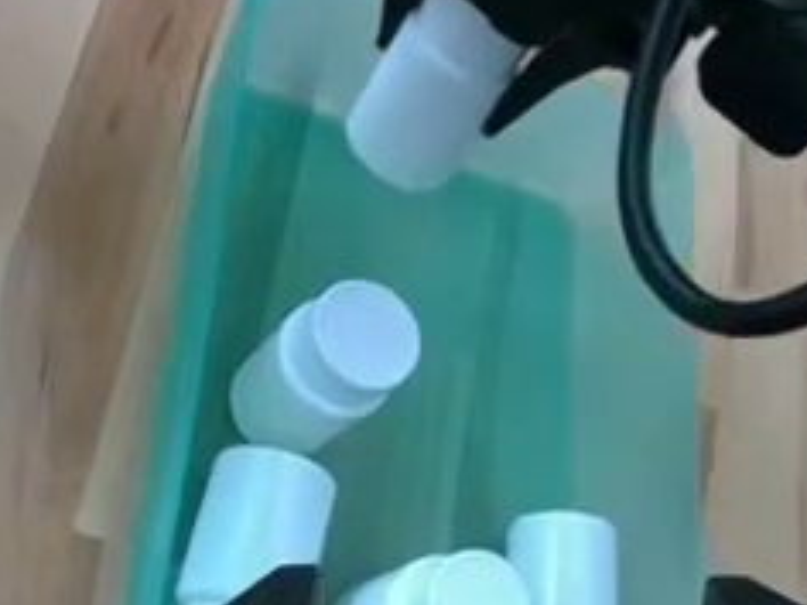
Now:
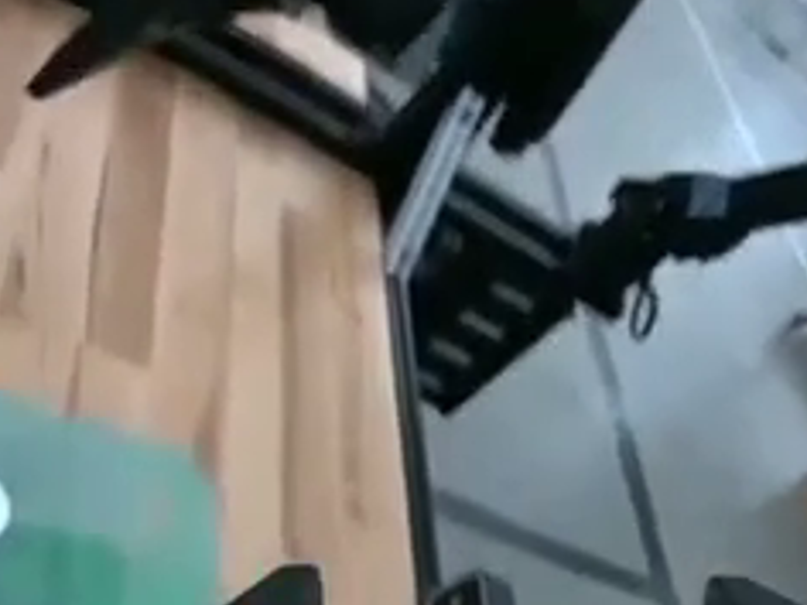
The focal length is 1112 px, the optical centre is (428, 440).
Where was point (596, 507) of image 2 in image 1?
out of view
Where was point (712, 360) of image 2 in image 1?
out of view
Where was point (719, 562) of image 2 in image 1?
out of view
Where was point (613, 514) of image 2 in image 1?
out of view
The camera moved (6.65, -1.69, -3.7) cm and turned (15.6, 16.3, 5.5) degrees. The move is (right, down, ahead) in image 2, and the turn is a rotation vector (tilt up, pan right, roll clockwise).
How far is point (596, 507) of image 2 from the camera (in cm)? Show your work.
Same point in image 1: out of view, so can't triangulate
Depth: about 273.2 cm
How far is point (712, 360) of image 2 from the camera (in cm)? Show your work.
Same point in image 1: out of view, so can't triangulate
Depth: about 379.5 cm
